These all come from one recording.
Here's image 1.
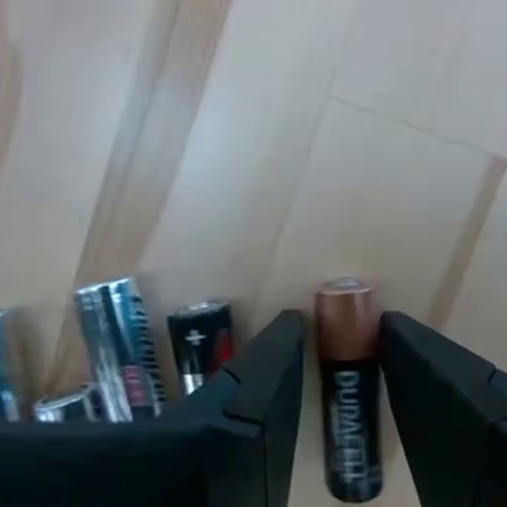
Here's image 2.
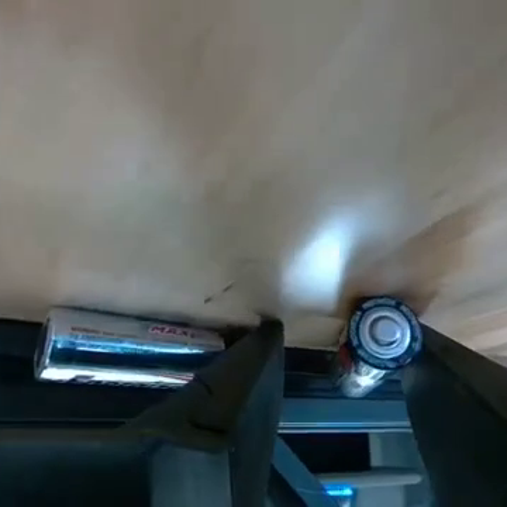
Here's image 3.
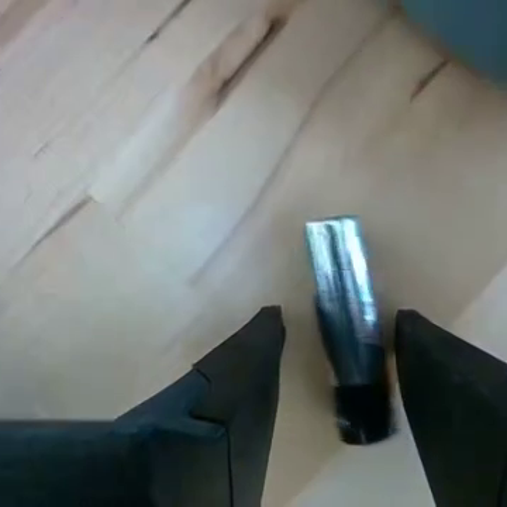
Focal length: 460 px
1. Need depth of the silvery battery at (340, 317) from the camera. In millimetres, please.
94 millimeters.
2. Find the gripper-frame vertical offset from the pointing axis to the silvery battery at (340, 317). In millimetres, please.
Up by 12 millimeters.
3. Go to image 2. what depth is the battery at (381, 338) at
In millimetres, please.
88 millimeters.
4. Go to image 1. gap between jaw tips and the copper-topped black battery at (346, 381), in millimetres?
19 millimeters.
